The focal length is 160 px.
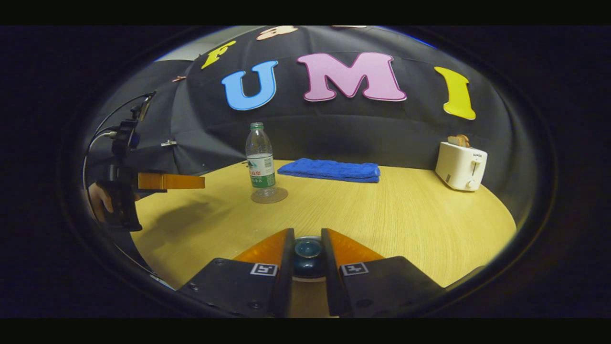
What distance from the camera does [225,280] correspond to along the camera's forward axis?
2.03 inches

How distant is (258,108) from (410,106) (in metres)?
0.628

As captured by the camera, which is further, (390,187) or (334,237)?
(390,187)

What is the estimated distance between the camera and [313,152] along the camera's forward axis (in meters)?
0.638

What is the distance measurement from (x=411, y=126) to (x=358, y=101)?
218 mm

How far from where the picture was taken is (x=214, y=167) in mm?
859

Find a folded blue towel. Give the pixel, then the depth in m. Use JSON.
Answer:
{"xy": [329, 170], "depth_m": 0.496}

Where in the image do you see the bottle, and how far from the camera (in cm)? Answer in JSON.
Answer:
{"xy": [260, 164], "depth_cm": 34.0}

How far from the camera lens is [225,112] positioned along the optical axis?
67.5cm

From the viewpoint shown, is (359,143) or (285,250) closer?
(285,250)

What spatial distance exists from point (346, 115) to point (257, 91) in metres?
0.416

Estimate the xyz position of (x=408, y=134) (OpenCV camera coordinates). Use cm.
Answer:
(37.1, -17.3, 44.6)

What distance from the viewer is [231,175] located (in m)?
0.592

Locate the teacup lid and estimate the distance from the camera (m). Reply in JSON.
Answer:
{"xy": [308, 252], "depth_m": 0.110}

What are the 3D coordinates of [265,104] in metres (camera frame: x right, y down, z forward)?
(-0.184, -0.357, 0.591)

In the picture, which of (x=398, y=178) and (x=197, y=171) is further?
(x=197, y=171)

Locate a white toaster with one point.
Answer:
[460,166]

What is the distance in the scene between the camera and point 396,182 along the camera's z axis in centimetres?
40.3

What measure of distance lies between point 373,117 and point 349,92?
0.434ft

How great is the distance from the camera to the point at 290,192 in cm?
40.6
